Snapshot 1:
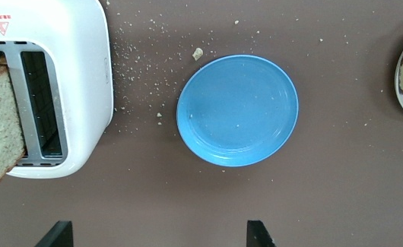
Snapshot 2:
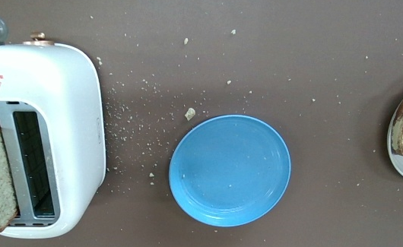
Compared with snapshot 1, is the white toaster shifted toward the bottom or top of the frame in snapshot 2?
Bottom.
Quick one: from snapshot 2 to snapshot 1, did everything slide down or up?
Up.
